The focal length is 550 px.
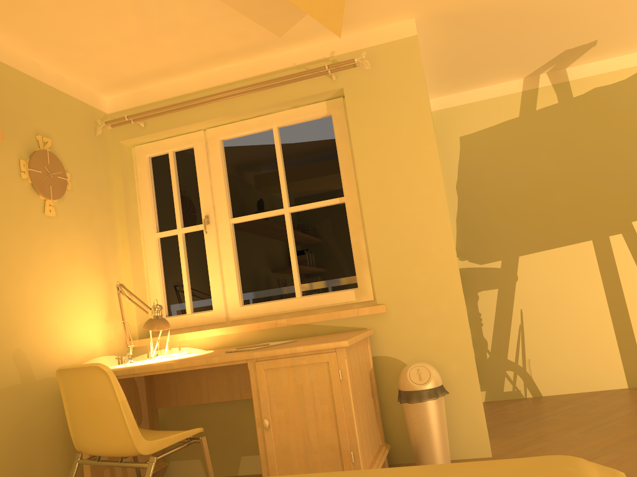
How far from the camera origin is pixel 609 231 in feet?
13.2

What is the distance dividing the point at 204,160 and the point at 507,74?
2365mm

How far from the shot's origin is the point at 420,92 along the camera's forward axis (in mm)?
3059

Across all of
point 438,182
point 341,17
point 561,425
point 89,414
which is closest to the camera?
point 89,414

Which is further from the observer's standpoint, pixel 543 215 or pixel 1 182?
pixel 543 215

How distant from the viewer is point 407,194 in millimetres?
3029

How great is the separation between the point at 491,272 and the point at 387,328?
156 cm

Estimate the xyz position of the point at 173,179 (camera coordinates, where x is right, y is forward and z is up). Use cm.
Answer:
(-94, 356, 38)

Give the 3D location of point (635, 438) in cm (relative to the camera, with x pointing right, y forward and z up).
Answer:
(159, 278, -101)

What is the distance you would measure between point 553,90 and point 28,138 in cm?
362

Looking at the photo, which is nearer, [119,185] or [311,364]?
[311,364]

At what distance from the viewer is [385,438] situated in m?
2.95

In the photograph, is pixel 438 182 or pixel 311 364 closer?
pixel 311 364

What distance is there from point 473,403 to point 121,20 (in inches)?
103

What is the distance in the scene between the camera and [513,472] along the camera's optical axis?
4.23ft

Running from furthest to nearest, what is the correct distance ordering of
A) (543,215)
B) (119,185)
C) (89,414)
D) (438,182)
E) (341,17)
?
1. (543,215)
2. (119,185)
3. (438,182)
4. (341,17)
5. (89,414)

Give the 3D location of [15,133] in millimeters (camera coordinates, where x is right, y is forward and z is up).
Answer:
(-1511, 2749, 522)

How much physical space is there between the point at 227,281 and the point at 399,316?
1090mm

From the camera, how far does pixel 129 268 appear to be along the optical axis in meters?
3.43

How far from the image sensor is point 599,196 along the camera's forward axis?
407cm

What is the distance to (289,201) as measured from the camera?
336cm

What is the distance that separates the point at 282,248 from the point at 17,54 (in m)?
1.75

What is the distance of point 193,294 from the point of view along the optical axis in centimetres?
347
